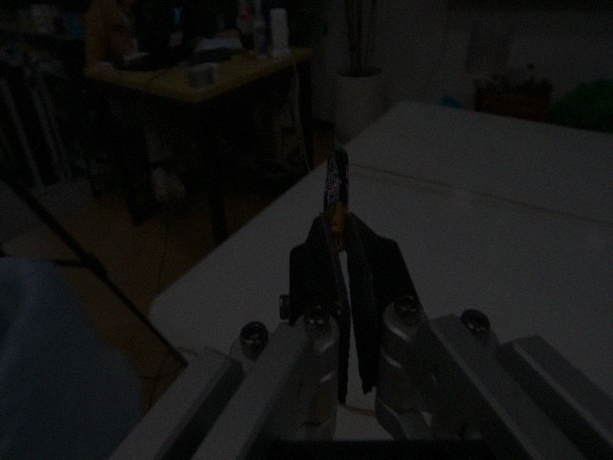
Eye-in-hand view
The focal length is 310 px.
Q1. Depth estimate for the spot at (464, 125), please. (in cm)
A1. 69.9 centimetres.

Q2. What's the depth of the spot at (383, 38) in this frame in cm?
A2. 233.8 centimetres.

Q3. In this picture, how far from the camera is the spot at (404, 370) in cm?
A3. 8.6 centimetres.

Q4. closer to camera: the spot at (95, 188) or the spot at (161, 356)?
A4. The spot at (161, 356).

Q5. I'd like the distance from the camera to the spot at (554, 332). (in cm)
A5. 30.7 centimetres.

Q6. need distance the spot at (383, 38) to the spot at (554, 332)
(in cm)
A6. 238.2 centimetres.

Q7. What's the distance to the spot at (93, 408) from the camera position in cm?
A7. 19.3 centimetres.

